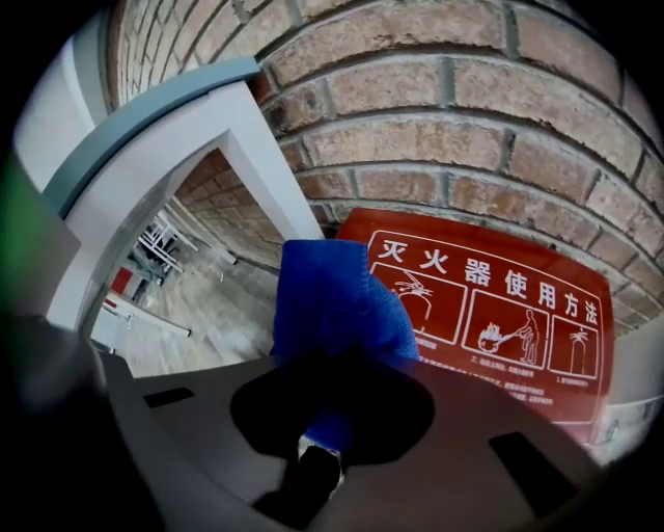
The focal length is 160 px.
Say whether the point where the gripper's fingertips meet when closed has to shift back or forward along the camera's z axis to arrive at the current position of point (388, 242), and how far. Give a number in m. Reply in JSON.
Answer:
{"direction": "forward", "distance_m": 0.040}

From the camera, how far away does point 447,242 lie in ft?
0.41

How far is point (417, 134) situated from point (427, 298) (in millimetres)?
161

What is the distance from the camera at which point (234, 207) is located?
46.0 centimetres

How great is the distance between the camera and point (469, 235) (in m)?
0.12

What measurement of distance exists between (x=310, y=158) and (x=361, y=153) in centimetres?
8.0

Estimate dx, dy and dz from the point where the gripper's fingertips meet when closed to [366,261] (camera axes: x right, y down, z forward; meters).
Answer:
(0.030, -0.057, 0.007)

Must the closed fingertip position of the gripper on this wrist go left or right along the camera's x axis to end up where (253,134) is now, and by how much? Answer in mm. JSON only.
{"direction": "left", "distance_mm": 89}

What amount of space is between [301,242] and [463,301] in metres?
0.13

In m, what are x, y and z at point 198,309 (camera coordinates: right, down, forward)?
(-1.145, 0.353, 1.051)

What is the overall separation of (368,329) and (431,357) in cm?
5.0

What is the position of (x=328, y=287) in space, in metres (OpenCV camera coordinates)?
(-0.005, 0.015, 0.111)

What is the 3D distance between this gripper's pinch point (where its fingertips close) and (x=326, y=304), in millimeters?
26

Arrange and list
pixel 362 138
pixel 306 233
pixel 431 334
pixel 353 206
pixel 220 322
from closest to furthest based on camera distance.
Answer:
1. pixel 431 334
2. pixel 362 138
3. pixel 353 206
4. pixel 306 233
5. pixel 220 322

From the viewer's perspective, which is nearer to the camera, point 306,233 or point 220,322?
point 306,233

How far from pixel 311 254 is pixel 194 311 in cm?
156.6

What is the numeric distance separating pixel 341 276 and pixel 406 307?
5.6cm

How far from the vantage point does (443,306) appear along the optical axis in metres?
0.10

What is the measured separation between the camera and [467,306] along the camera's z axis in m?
0.10

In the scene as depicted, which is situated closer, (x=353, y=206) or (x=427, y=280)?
(x=427, y=280)

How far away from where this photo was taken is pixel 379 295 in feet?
0.36

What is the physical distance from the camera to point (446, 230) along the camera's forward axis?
131 millimetres

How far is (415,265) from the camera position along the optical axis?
0.13m

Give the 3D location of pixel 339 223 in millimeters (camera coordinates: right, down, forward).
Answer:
(9, -85, 303)

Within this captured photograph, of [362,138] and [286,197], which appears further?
[286,197]

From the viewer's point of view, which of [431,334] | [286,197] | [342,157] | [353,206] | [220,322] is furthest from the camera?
[220,322]

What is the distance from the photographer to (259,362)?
0.07 metres
